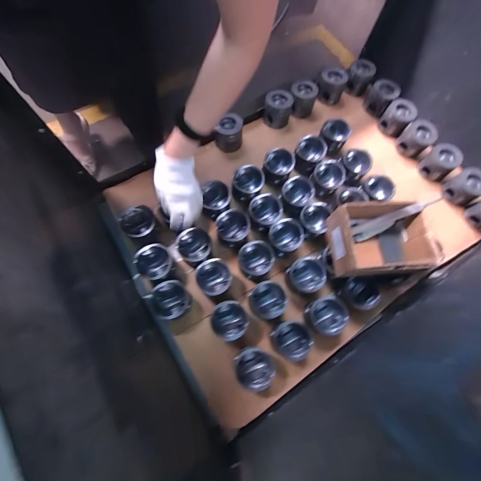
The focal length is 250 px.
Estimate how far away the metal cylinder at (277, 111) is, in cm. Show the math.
Edge pixels: (279, 89), (279, 128)
Physical size: about 12.6 cm
Apparent size = 128 - 89 = 39 px
Depth = focal length * physical size / apparent size = 250 * 12.6 / 39 = 80.8 cm
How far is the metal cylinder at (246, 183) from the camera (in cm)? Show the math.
Edge pixels: (247, 164), (247, 203)
Physical size: about 10.8 cm
Apparent size = 203 - 164 = 39 px
Depth = focal length * physical size / apparent size = 250 * 10.8 / 39 = 69.2 cm
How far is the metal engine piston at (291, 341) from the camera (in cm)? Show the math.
Edge pixels: (271, 341), (313, 341)
Physical size: about 10.0 cm
Apparent size = 313 - 271 = 42 px
Depth = focal length * physical size / apparent size = 250 * 10.0 / 42 = 59.5 cm
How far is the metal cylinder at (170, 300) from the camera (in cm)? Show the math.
Edge pixels: (158, 284), (181, 316)
Physical size: about 9.6 cm
Apparent size = sqrt((181 - 158)^2 + (316 - 284)^2) = 39 px
Depth = focal length * physical size / apparent size = 250 * 9.6 / 39 = 61.5 cm
